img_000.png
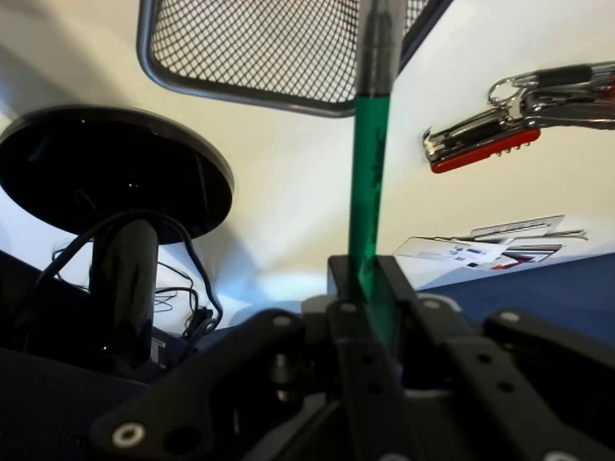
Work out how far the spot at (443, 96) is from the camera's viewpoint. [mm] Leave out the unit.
360

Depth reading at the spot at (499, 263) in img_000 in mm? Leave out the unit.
669

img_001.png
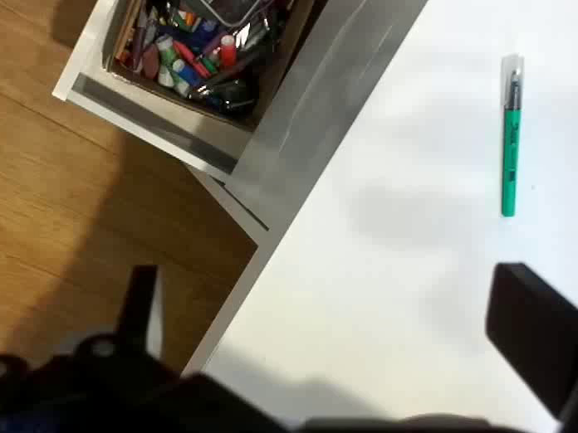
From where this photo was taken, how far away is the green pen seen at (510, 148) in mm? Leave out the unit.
530

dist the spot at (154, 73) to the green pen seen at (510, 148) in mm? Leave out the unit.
425

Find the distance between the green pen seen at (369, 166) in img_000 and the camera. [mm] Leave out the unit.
148

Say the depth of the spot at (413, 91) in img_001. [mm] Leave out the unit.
496

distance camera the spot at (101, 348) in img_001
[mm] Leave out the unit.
112

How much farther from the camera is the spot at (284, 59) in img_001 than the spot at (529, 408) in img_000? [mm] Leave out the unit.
659

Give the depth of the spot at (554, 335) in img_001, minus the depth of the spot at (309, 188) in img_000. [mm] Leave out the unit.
-309

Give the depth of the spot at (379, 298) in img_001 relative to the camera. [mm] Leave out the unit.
536

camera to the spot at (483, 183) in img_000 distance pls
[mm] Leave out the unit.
475

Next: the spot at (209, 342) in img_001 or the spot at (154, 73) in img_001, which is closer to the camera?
spot at (209, 342) in img_001

